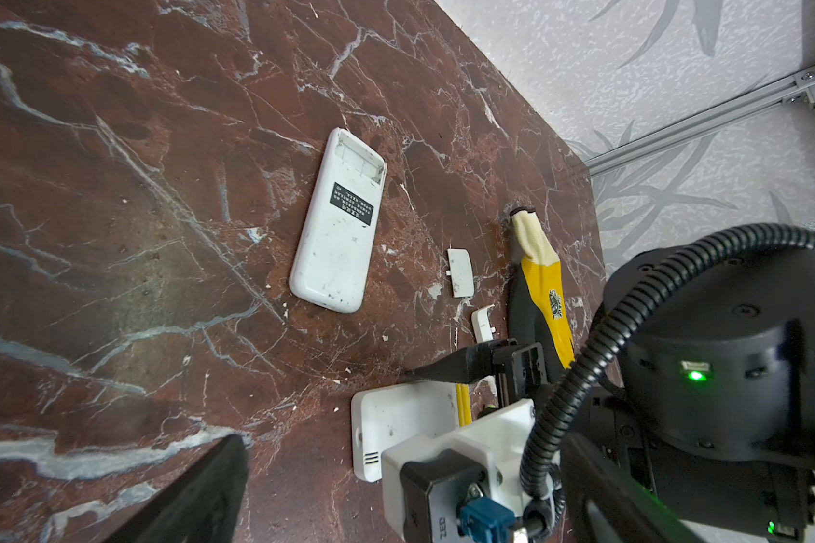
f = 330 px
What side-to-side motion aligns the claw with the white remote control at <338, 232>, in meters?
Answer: left 0.044
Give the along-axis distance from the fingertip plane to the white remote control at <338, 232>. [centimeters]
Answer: 16.0
